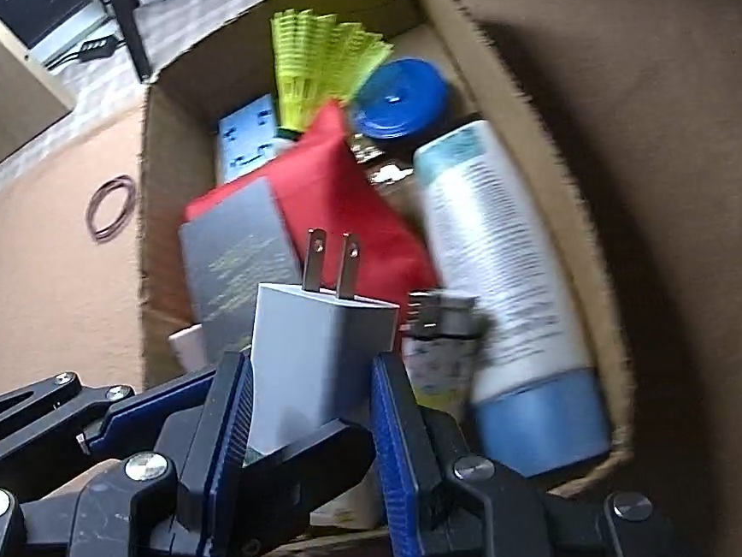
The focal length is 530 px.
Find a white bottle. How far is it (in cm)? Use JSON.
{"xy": [495, 255], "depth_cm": 17.8}
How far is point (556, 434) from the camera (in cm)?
14.4
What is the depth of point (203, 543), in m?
0.07
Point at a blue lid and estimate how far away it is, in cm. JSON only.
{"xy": [401, 101], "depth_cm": 24.6}
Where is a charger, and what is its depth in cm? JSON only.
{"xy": [324, 349], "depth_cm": 12.1}
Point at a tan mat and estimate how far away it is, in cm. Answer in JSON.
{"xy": [734, 238], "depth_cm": 16.0}
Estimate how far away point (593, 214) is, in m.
0.20
